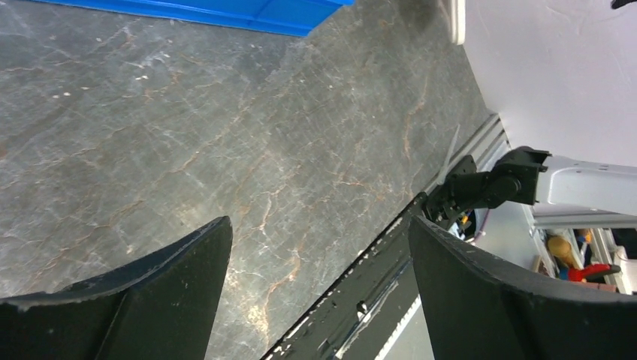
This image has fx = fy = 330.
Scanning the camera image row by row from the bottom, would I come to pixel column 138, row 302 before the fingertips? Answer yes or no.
yes
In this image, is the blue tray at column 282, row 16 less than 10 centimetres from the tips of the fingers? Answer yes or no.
no
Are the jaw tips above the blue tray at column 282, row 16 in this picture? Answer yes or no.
no
